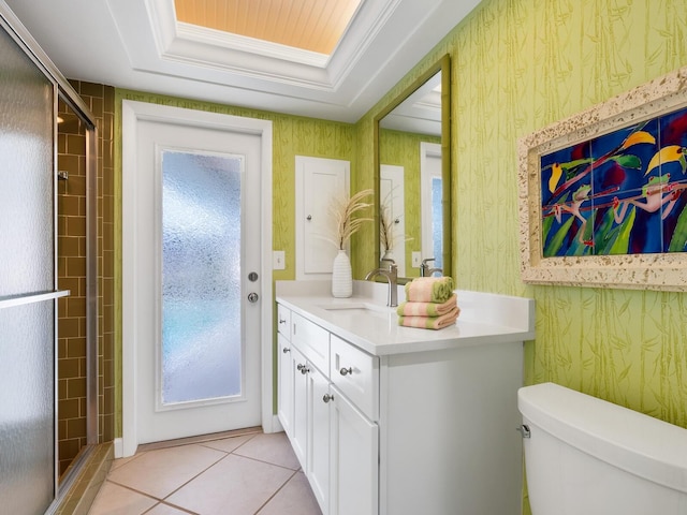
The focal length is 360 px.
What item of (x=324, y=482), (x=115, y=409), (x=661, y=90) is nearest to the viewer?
(x=661, y=90)

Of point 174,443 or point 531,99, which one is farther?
point 174,443

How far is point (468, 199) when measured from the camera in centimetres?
149

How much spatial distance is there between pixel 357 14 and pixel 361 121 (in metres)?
0.95

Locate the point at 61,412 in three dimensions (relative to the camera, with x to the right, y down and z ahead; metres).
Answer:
(-1.50, 0.83, 1.94)

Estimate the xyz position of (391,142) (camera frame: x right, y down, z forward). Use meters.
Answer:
(0.27, -0.66, 2.08)

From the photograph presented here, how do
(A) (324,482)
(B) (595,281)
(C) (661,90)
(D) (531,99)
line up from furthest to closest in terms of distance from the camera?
(A) (324,482) > (D) (531,99) > (B) (595,281) > (C) (661,90)

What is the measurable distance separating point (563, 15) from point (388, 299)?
1.35 meters

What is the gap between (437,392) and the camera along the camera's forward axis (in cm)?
109

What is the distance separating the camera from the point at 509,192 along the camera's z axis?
1293 millimetres

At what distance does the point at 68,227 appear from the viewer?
76.2 inches

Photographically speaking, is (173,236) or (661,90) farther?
(173,236)

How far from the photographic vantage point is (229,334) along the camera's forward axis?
234 cm

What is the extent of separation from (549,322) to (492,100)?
2.73ft

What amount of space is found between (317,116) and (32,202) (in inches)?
66.0

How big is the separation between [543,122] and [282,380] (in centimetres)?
185

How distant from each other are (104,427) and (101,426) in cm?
2

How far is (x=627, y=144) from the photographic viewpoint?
0.92 meters

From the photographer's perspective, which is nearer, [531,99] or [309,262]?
[531,99]

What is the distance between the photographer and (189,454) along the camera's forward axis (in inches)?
82.3

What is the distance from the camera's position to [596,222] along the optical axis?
39.5 inches

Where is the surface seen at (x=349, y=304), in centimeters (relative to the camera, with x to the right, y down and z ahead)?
(3, 27, 207)

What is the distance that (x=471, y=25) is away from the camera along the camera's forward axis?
1.47 metres
